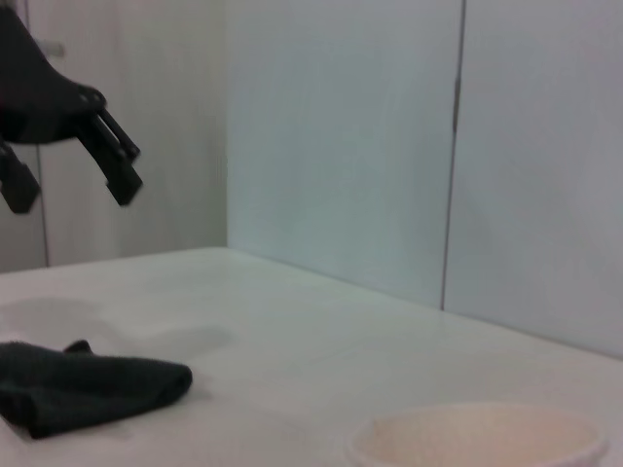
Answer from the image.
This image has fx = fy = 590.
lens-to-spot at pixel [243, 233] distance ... 82.1 cm
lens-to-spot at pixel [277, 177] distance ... 75.0 cm
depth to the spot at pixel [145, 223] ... 122.9 cm
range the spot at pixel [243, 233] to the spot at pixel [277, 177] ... 11.3 cm
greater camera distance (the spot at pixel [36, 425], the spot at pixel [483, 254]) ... The spot at pixel [483, 254]
